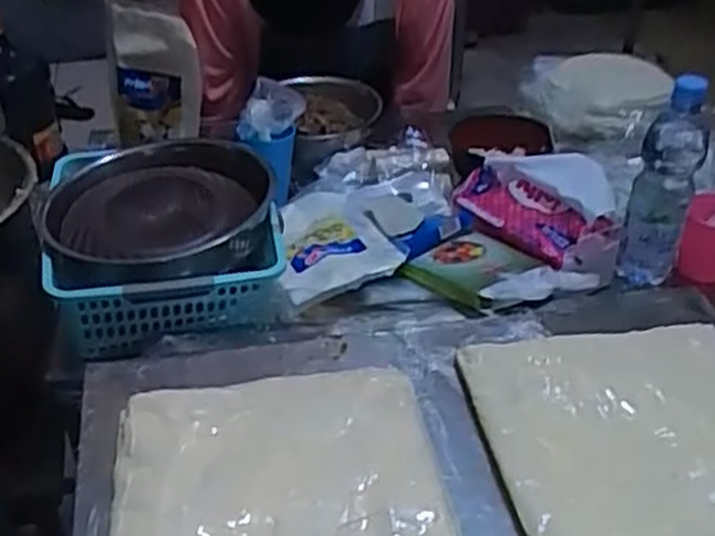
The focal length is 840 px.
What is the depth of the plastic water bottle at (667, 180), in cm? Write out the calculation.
Edge pixels: (697, 74), (633, 285)
Actual span ≈ 23.7 cm
Span in the image = sqrt((697 - 633)^2 + (285 - 74)^2) = 220 px
Distance = focal length * actual span / span in the image = 840 * 23.7 / 220 = 90.5 cm
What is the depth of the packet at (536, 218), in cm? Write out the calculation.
Edge pixels: (459, 185), (614, 259)
Actual span ≈ 19.4 cm
Span in the image = sqrt((614 - 459)^2 + (259 - 185)^2) = 172 px
Distance = focal length * actual span / span in the image = 840 * 19.4 / 172 = 94.7 cm
